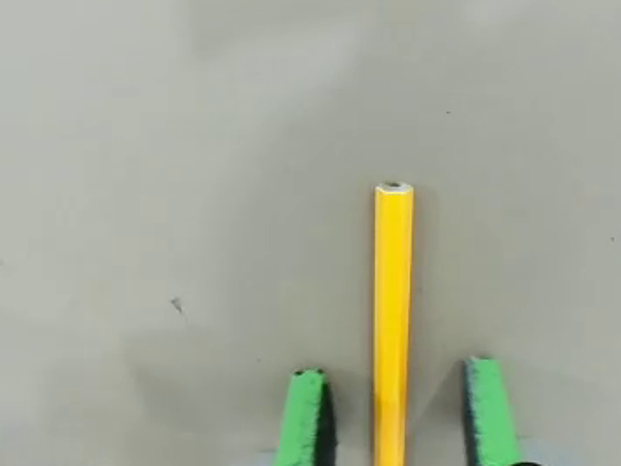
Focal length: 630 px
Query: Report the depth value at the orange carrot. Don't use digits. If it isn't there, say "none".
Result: none
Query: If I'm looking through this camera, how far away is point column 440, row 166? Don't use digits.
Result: twelve centimetres
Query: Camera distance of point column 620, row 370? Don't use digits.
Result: fourteen centimetres
